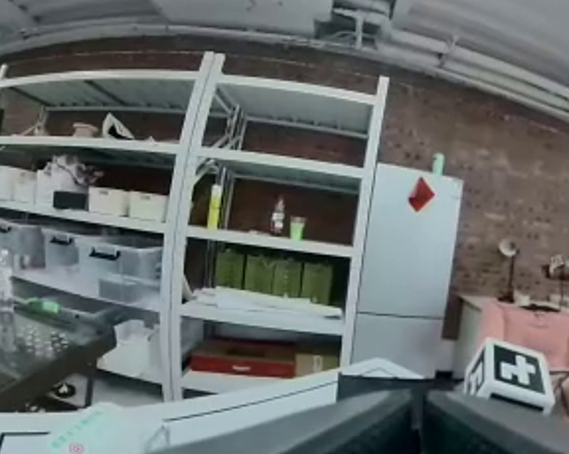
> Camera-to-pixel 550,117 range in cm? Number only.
193
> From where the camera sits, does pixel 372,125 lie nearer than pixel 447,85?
yes
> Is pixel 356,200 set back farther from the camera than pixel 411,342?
yes
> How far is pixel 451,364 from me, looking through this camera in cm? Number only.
202
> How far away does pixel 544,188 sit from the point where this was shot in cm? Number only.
193
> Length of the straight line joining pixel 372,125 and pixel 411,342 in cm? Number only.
127
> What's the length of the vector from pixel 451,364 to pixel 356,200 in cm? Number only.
157
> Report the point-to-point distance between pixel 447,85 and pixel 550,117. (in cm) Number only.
109
